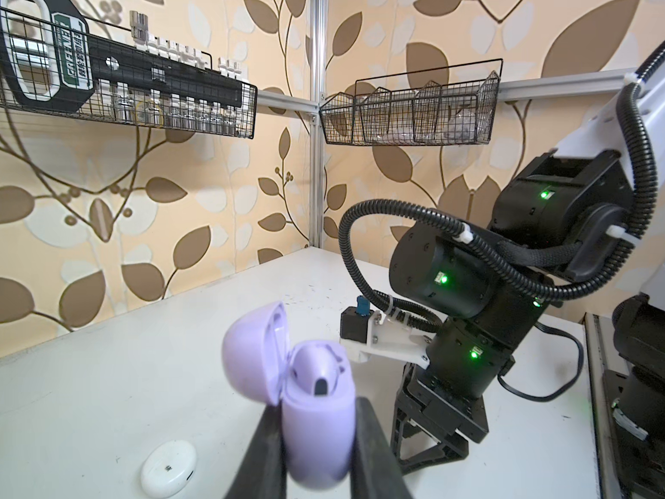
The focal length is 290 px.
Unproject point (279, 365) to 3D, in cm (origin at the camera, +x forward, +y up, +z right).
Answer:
(8.4, -3.2, -1.6)

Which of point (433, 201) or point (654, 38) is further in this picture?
point (433, 201)

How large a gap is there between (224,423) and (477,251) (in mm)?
323

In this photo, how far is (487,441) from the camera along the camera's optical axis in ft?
1.079

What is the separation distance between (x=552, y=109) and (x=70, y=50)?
0.783 meters

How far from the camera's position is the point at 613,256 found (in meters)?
0.202

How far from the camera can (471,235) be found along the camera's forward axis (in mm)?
202

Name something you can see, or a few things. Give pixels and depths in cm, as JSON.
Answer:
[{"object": "open lilac charging case", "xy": [321, 445], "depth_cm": 6.8}]

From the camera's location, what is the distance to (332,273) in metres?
0.751

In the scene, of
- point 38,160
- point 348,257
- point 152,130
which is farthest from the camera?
point 152,130

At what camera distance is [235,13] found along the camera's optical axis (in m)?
0.638

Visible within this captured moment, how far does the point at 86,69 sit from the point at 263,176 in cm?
45.7

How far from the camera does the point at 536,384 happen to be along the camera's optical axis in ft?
1.362

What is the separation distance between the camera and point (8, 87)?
307mm

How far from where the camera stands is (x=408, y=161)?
0.773 metres

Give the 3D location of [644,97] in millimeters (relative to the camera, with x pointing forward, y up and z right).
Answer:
(216, 101, 221)

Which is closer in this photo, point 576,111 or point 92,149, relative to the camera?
point 92,149

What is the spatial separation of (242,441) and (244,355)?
29.9 cm
